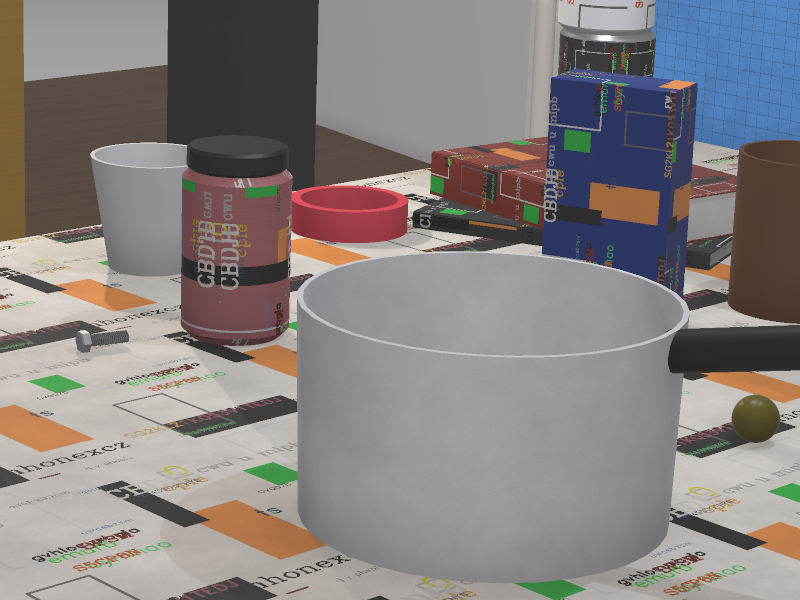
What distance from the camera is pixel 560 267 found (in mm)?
1272

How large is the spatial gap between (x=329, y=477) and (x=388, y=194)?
69.0cm

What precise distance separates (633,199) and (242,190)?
263mm

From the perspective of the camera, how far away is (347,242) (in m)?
1.76

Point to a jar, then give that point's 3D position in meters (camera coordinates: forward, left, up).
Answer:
(236, 240), at (1.465, 0.103, 0.038)

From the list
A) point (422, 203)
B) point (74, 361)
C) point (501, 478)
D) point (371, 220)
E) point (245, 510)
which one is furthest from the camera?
point (422, 203)

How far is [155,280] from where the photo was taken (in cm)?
163.7

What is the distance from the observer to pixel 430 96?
5791 mm

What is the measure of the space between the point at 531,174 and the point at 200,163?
40.0 centimetres

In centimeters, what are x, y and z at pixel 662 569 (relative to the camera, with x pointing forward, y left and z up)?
(114.8, -13.0, -13.3)

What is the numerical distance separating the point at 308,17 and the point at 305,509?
9.880 ft

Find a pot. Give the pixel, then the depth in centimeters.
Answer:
(498,424), 110.0 centimeters

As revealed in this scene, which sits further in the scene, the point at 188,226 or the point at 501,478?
the point at 188,226

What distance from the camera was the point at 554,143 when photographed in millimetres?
1547

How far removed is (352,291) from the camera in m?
1.25

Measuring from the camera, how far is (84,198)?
17.513 feet

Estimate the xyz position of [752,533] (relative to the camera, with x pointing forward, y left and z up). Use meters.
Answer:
(1.199, -0.182, -0.121)

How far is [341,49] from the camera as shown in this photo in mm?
6115
